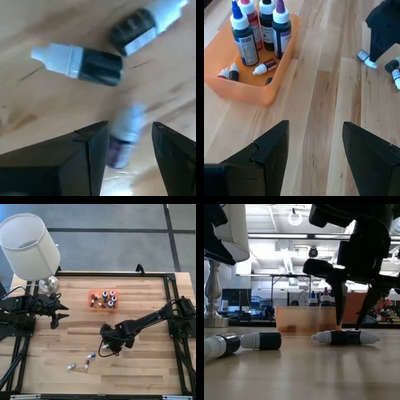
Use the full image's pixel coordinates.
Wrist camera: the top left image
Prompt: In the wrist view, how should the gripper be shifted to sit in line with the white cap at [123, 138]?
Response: left: 5mm; down: 12mm

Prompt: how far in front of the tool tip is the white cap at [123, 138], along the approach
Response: 8mm

